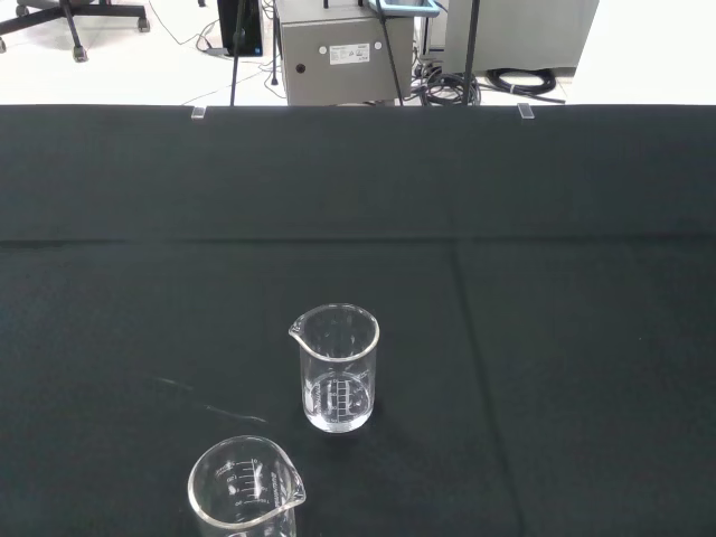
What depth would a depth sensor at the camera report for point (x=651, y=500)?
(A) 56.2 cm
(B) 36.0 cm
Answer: A
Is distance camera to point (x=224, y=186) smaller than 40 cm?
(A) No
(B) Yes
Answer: A
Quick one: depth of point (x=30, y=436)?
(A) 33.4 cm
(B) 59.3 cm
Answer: B
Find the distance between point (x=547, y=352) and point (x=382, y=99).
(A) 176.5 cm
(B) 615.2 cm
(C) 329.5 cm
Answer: A
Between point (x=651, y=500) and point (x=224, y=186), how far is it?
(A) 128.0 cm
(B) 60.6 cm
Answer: B
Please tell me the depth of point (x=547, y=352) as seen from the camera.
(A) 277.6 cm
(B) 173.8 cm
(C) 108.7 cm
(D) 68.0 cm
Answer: D
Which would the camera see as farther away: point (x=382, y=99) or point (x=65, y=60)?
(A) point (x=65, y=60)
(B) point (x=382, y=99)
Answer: A
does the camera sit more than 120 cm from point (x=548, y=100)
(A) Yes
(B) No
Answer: A
